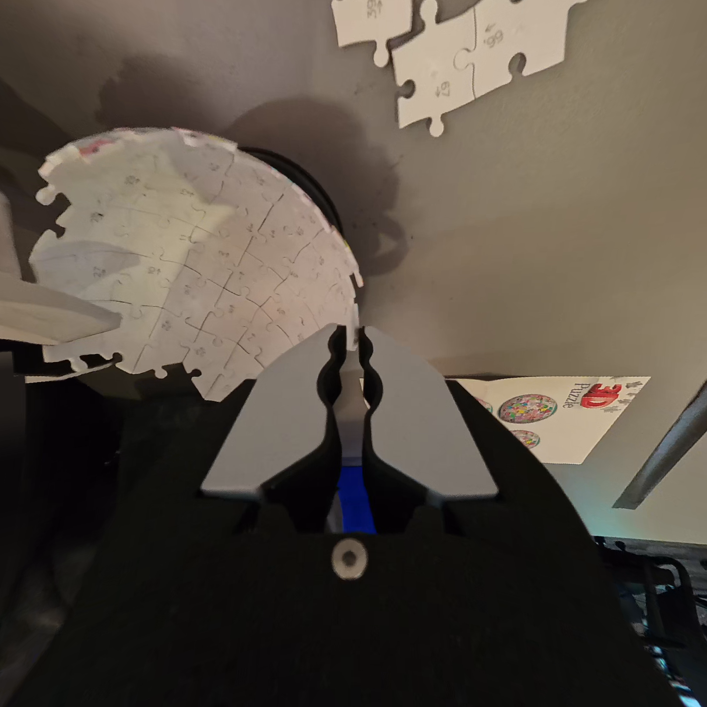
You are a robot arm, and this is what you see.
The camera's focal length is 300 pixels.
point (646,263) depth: 6.0 in.
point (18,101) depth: 5.6 in.
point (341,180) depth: 5.8 in.
